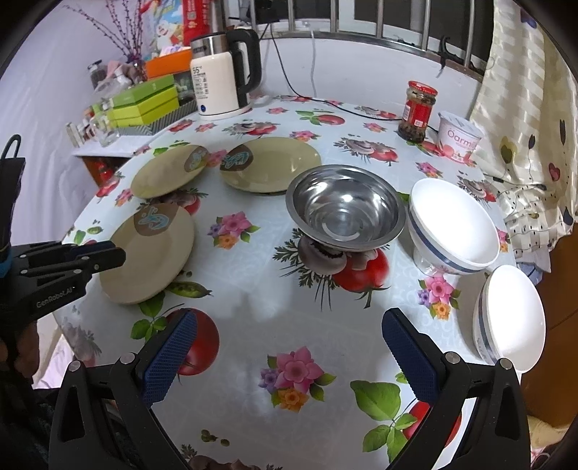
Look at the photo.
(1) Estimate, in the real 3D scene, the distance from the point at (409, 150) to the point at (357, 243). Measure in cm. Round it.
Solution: As the crow flies, the point at (409, 150) to the point at (357, 243) is 32 centimeters.
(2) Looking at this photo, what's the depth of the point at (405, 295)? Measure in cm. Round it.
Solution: In this image, the depth of the point at (405, 295) is roughly 20 centimeters.
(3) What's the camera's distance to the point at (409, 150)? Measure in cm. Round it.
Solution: In camera coordinates, the point at (409, 150) has a depth of 37 centimeters.
